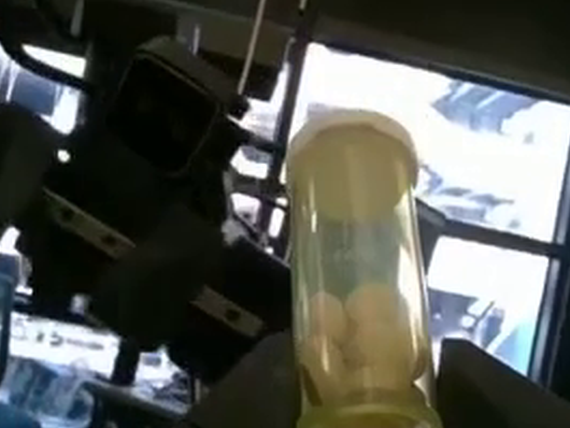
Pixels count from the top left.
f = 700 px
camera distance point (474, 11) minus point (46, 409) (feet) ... 1.6
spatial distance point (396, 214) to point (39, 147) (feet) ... 0.8
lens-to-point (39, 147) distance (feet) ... 1.0
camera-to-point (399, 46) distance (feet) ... 11.4
